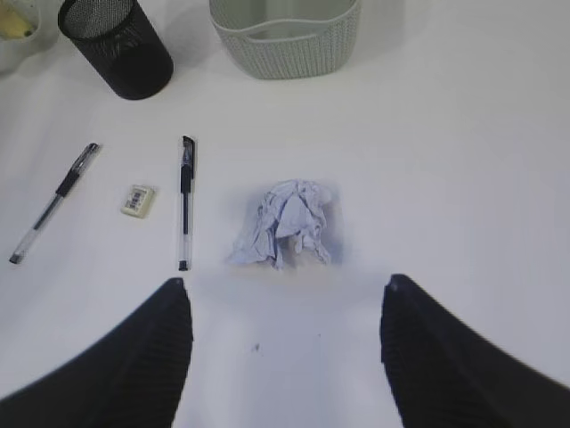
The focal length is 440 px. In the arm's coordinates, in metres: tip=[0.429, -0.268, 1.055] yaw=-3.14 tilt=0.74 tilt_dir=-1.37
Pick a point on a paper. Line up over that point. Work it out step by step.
Paper: at (289, 211)
Spot straight below the gripper: (332, 318)
Gap right in the image ≈ -0.033 m
Gap up in the image ≈ 0.090 m
Image right, in the arm's axes = (cos(yaw), sin(yaw)) = (cos(-3.14), sin(-3.14)) = (-1.000, -0.002)
Image up, in the arm's axes = (-sin(yaw), cos(yaw)) = (0.002, -1.000)
Move = gap right · image right + gap up · image up = -0.033 · (-1.000, -0.002) + 0.090 · (0.002, -1.000) = (0.033, -0.090) m
Target = tip + move = (0.429, -0.268) + (0.033, -0.090) = (0.462, -0.358) m
Length of the move = √(0.033² + (-0.090)²) = 0.096 m
Already lined up (within 0.02 m)? 0.096 ≥ 0.02, so no
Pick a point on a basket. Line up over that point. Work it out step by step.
Basket: at (280, 39)
Spot straight below the gripper: (332, 318)
Gap right in the image ≈ -0.037 m
Gap up in the image ≈ 0.255 m
Image right, in the arm's axes = (cos(yaw), sin(yaw)) = (cos(-3.14), sin(-3.14)) = (-1.000, -0.002)
Image up, in the arm's axes = (-sin(yaw), cos(yaw)) = (0.002, -1.000)
Move = gap right · image right + gap up · image up = -0.037 · (-1.000, -0.002) + 0.255 · (0.002, -1.000) = (0.038, -0.255) m
Target = tip + move = (0.429, -0.268) + (0.038, -0.255) = (0.467, -0.523) m
Length of the move = √(0.038² + (-0.255)²) = 0.258 m
Already lined up (within 0.02 m)? 0.258 ≥ 0.02, so no
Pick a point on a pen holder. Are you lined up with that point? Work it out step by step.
Pen holder: at (111, 31)
Spot straight below the gripper: (332, 318)
Gap right in the image ≈ -0.199 m
Gap up in the image ≈ 0.268 m
Image right, in the arm's axes = (cos(yaw), sin(yaw)) = (cos(-3.14), sin(-3.14)) = (-1.000, -0.002)
Image up, in the arm's axes = (-sin(yaw), cos(yaw)) = (0.002, -1.000)
Move = gap right · image right + gap up · image up = -0.199 · (-1.000, -0.002) + 0.268 · (0.002, -1.000) = (0.200, -0.268) m
Target = tip + move = (0.429, -0.268) + (0.200, -0.268) = (0.629, -0.536) m
Length of the move = √(0.200² + (-0.268)²) = 0.334 m
Lined up (within 0.02 m)? 0.334 ≥ 0.02, so no
